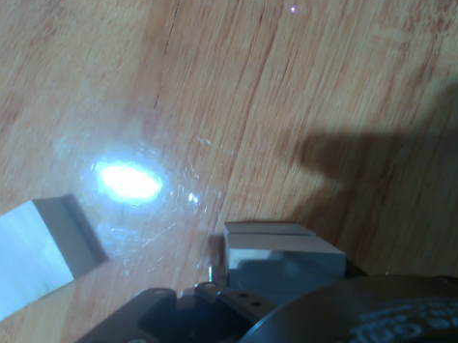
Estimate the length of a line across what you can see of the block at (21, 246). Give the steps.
True span ≈ 4.9 cm
Opposite edges: (4, 214), (47, 293)
Span in pixels = sqrt((47 - 4)^2 + (293 - 214)^2) = 90 px
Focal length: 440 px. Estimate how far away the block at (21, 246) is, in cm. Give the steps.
Distance from the camera = focal length * true span / span in pixels = 440 * 4.9 / 90 = 24.0 cm
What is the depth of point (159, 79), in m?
0.289
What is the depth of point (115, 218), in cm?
28.9
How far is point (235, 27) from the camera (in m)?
0.289
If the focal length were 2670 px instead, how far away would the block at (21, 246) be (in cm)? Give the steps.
Distance from the camera = focal length * true span / span in pixels = 2670 * 4.9 / 90 = 145.4 cm
